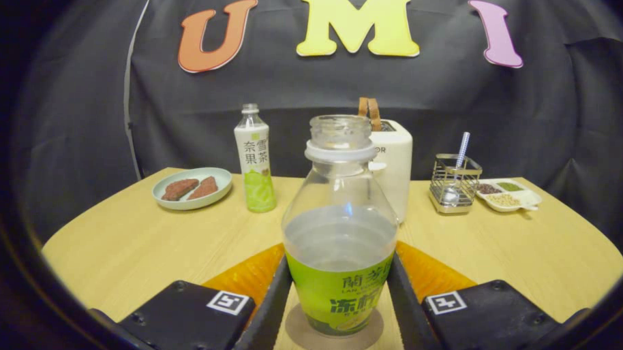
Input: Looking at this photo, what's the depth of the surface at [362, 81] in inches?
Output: 20.1 inches
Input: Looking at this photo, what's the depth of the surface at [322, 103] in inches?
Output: 21.5 inches
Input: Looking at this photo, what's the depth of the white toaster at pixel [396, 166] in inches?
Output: 11.2 inches
